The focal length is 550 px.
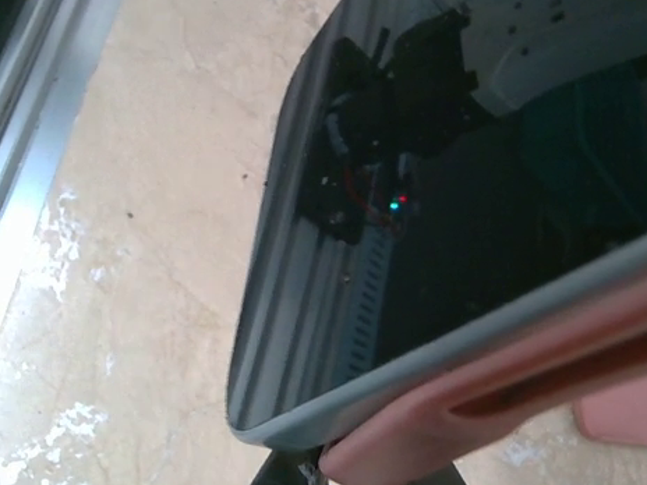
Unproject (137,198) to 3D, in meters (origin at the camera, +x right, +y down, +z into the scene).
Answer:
(-0.114, -0.027, 0.344)

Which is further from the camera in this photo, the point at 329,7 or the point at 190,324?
the point at 329,7

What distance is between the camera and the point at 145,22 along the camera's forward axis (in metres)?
0.40

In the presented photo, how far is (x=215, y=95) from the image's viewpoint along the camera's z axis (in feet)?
1.27

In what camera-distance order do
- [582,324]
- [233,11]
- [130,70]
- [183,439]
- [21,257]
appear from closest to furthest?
[582,324], [183,439], [21,257], [130,70], [233,11]

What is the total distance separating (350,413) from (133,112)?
0.34 metres

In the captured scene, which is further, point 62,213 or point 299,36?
point 299,36

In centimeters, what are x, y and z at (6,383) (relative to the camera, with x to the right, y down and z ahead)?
(-16.1, 7.2, 28.9)

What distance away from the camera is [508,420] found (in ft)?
0.20

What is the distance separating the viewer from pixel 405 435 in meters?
0.06

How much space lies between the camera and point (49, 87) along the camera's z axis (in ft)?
1.19

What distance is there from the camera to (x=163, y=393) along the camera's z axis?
302 millimetres

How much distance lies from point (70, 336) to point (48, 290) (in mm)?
30

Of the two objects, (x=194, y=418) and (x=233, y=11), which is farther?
(x=233, y=11)

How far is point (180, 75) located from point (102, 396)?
0.717 ft

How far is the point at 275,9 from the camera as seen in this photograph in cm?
43.2

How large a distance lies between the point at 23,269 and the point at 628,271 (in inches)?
13.00

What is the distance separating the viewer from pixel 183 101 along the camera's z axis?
380mm

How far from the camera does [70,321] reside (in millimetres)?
307

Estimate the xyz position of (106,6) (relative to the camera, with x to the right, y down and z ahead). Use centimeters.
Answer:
(-15.6, -17.0, 39.9)

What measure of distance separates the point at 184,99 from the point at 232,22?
0.08 m

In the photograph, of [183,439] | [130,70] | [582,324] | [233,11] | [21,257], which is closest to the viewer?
[582,324]

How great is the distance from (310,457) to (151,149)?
318 millimetres
